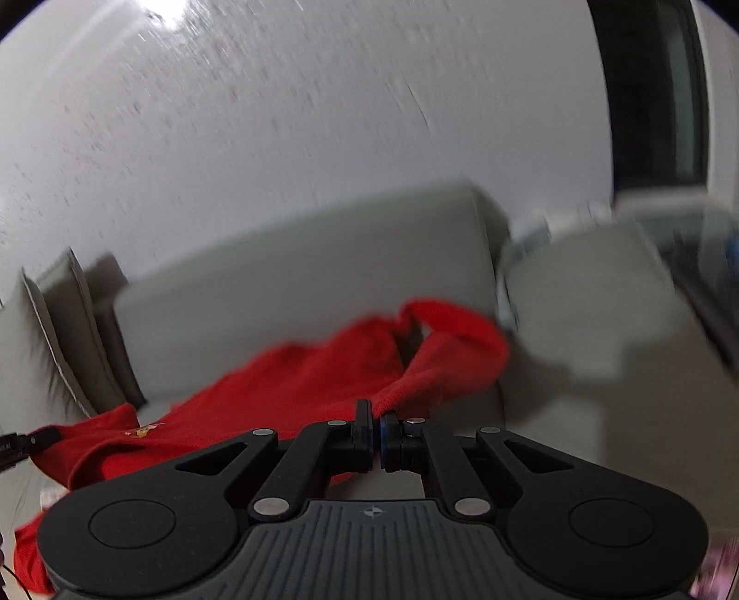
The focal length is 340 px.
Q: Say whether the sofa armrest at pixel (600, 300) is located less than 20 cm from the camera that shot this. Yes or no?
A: no
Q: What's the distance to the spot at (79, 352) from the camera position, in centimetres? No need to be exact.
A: approximately 63 cm
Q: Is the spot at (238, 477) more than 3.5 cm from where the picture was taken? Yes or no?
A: yes
